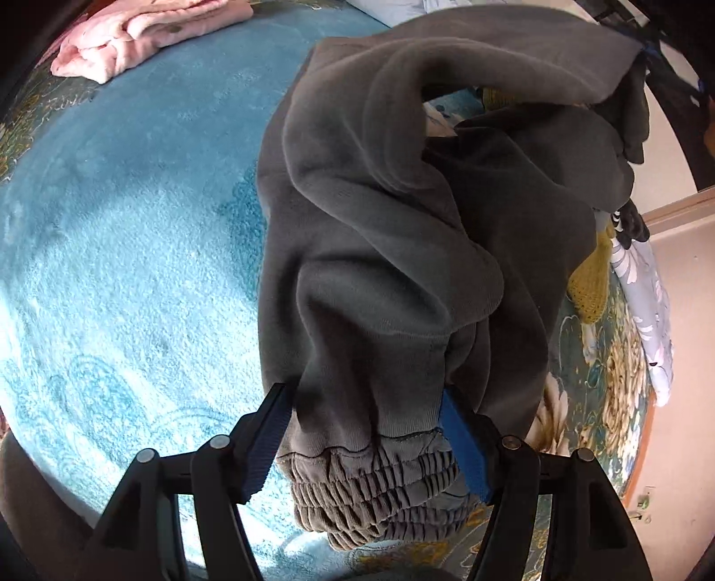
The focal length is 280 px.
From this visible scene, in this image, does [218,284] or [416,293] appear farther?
[218,284]

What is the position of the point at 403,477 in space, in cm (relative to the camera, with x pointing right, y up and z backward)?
(1.9, -7.5, -10.9)

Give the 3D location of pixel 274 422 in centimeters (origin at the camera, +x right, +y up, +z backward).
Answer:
(-3.2, -4.0, -9.3)

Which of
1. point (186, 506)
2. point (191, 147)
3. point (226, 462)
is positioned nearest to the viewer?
point (226, 462)

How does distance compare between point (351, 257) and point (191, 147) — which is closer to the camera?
point (351, 257)

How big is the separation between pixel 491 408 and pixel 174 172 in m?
0.28

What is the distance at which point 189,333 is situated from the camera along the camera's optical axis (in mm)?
149

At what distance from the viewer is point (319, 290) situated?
0.11m

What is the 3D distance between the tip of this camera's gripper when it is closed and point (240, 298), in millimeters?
95

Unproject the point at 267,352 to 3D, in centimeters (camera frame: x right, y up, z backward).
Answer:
(-4.6, -1.9, -12.7)

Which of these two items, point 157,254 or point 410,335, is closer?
point 410,335

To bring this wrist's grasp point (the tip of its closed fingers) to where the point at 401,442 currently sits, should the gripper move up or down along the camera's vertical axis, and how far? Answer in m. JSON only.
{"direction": "down", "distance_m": 0.022}

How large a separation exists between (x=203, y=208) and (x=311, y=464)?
0.18 meters

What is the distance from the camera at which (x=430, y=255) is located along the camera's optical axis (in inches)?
3.76

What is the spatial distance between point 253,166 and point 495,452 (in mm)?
232

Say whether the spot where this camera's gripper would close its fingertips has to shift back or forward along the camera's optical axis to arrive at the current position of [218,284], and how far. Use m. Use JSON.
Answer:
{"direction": "forward", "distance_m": 0.030}

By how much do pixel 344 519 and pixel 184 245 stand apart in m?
0.19

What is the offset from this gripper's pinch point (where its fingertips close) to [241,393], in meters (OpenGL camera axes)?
(-0.075, -0.016, -0.026)

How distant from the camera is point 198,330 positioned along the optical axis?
0.15 m

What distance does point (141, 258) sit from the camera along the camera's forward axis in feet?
0.47

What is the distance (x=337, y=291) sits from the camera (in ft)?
0.36

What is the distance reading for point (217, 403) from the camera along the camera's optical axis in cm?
14.9

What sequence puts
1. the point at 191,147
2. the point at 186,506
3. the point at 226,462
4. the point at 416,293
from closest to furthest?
1. the point at 226,462
2. the point at 416,293
3. the point at 186,506
4. the point at 191,147

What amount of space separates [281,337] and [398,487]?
0.294ft

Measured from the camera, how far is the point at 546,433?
0.769 feet

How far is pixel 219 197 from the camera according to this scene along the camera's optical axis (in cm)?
16.9

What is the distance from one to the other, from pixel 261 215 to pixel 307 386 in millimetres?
129
